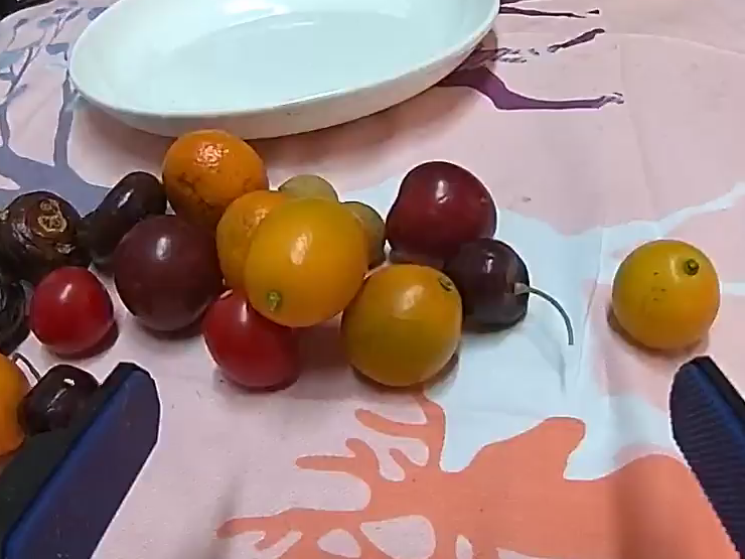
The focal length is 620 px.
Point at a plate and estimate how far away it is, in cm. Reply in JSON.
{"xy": [288, 38], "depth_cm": 38.3}
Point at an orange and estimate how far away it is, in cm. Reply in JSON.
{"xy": [305, 270], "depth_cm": 16.2}
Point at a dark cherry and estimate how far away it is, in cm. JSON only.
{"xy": [137, 197], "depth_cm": 21.9}
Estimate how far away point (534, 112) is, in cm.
30.6
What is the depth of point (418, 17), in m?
0.386
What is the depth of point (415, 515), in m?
0.152
